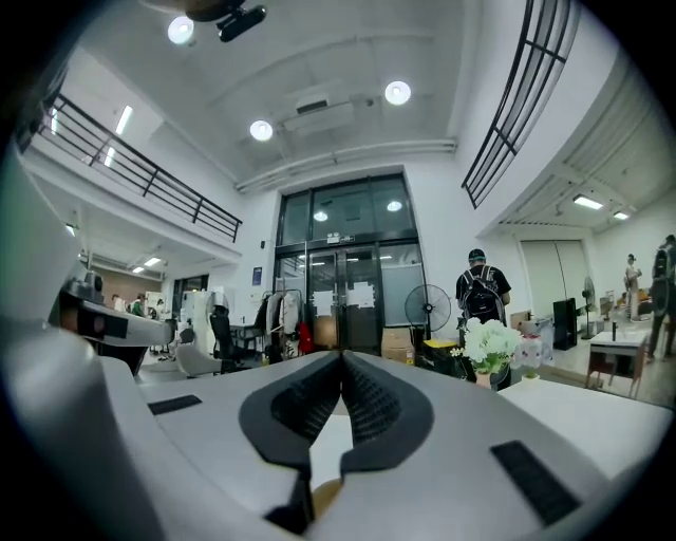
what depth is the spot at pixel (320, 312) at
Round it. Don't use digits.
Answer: Three hundred seventy-three centimetres.
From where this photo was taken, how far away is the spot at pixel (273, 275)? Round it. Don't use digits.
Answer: Four hundred eighteen centimetres.
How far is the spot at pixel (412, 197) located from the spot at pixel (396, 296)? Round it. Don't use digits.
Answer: Two hundred forty-six centimetres.
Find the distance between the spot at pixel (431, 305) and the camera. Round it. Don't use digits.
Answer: Two hundred sixty-five centimetres.
